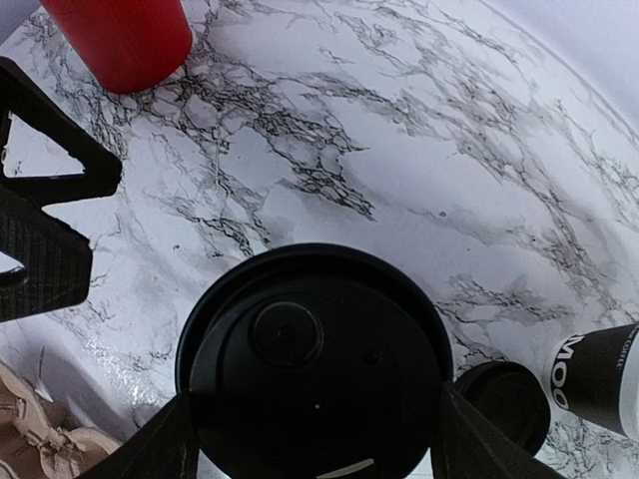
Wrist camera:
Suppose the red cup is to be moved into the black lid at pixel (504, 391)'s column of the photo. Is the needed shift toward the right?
yes
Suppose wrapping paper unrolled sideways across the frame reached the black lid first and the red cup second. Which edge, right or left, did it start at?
right
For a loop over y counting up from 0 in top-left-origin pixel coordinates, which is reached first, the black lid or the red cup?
the red cup
